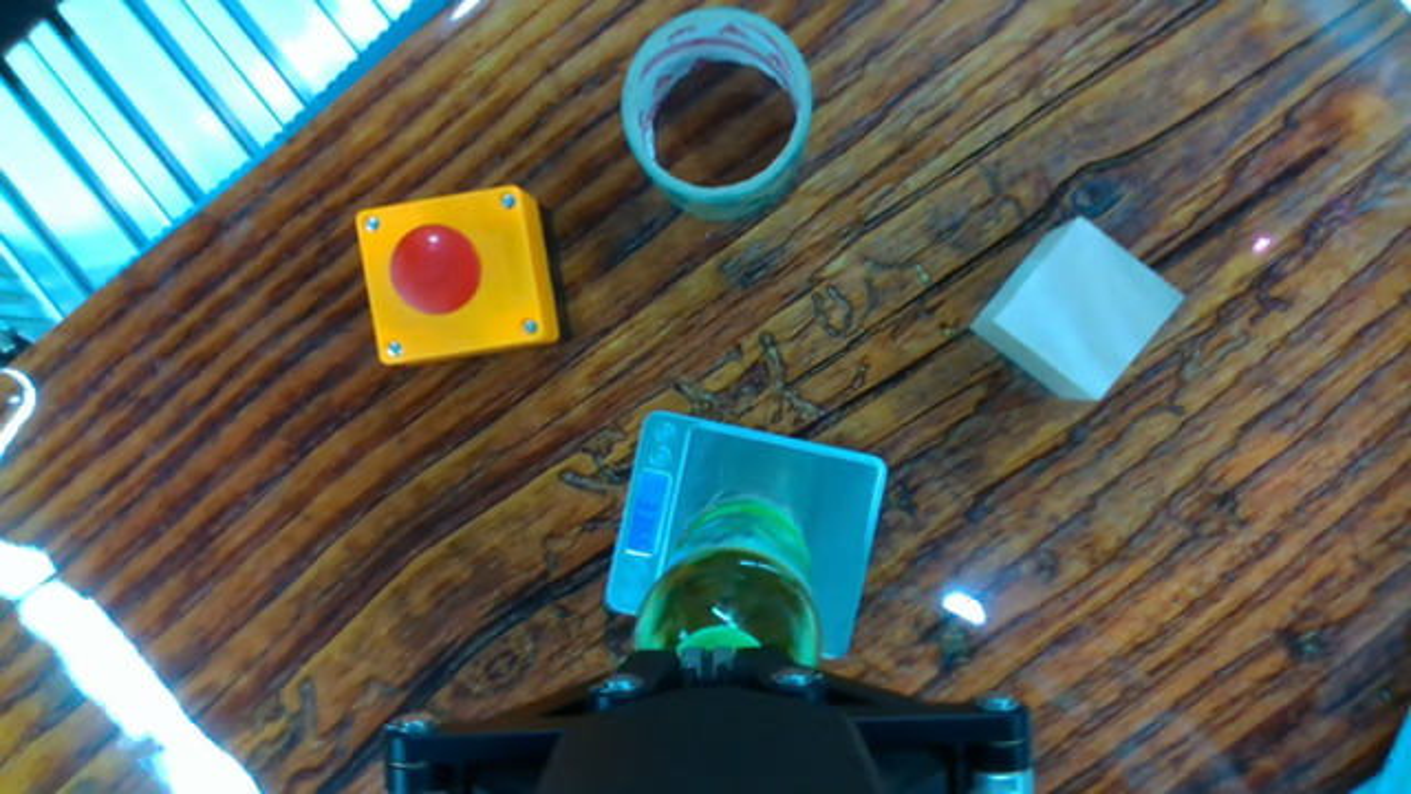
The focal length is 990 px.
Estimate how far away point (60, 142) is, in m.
0.538
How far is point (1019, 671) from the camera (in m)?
0.510
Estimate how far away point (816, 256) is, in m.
0.509
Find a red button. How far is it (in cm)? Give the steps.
Location: (433, 254)
Edge pixels: (391, 270), (479, 270)
Span in the image = 479 − 391 = 88 px
Actual span ≈ 3.7 cm
Distance = focal length × actual span ÷ span in the image = 990 × 3.7 ÷ 88 = 41.6 cm
